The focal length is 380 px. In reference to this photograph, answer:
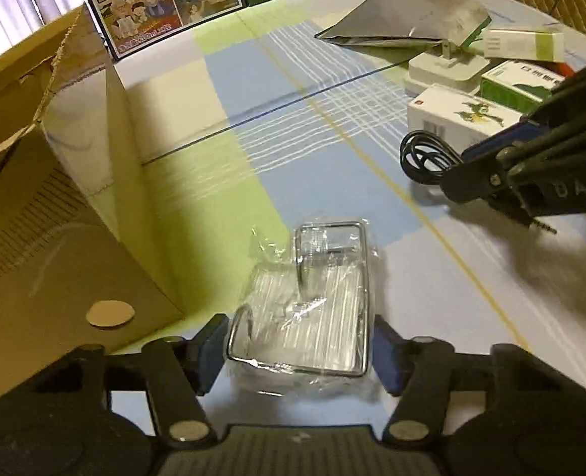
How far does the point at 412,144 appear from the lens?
18.9 cm

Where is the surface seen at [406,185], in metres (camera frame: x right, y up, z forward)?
(0.069, 0.032, 0.222)

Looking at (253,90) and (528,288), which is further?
(253,90)

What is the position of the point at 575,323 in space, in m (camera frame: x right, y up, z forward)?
(0.138, -0.043, 0.143)

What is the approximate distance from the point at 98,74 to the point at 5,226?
0.182 m

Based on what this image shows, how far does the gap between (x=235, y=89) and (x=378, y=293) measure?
25.5 cm

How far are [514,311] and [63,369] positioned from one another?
0.183 m

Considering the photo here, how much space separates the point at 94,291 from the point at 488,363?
0.155 metres

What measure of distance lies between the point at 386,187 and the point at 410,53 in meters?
0.194

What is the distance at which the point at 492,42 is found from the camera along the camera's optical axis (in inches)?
9.52

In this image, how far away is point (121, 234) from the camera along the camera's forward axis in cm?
14.9

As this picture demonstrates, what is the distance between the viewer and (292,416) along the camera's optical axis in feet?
0.492

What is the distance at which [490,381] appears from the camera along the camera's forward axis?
7.3cm

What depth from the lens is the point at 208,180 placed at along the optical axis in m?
0.264

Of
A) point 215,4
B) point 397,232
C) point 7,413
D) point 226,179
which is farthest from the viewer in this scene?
point 215,4

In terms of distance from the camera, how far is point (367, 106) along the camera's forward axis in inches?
11.13

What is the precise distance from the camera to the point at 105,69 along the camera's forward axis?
288 mm

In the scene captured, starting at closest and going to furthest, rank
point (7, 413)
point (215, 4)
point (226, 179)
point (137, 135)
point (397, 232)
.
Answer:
point (7, 413) → point (397, 232) → point (226, 179) → point (137, 135) → point (215, 4)

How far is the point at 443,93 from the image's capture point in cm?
23.4

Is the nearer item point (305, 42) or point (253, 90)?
point (253, 90)

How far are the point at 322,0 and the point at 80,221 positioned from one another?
19.89 inches

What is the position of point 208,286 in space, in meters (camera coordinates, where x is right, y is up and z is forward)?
(-0.047, -0.027, 0.206)
